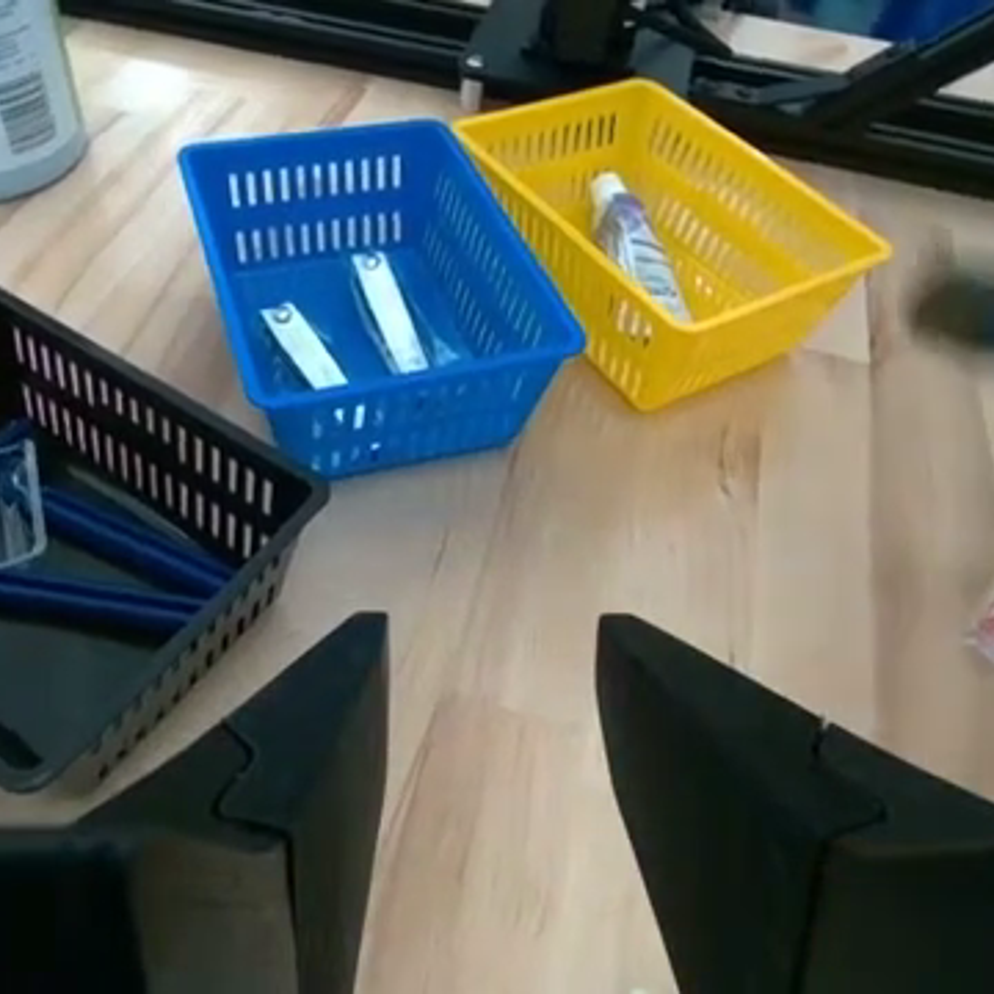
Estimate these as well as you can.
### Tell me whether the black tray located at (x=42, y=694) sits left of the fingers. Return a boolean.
true

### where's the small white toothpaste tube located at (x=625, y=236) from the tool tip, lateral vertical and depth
0.081 m right, 0.033 m up and 0.313 m forward

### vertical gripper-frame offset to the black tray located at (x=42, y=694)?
0.088 m down

